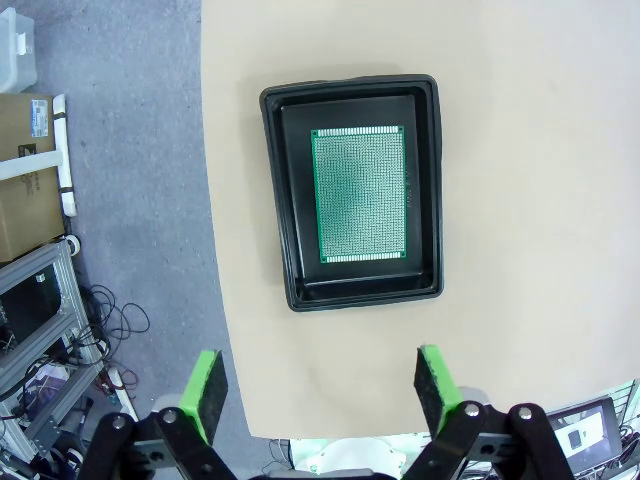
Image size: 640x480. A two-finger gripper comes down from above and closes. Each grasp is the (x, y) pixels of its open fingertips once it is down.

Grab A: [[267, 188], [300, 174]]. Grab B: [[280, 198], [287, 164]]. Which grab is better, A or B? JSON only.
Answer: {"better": "A", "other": "too_narrow"}

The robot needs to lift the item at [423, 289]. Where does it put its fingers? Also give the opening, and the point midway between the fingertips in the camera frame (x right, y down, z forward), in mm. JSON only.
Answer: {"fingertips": [[408, 189], [444, 186]], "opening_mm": 33, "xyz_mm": [93, -49, 302]}

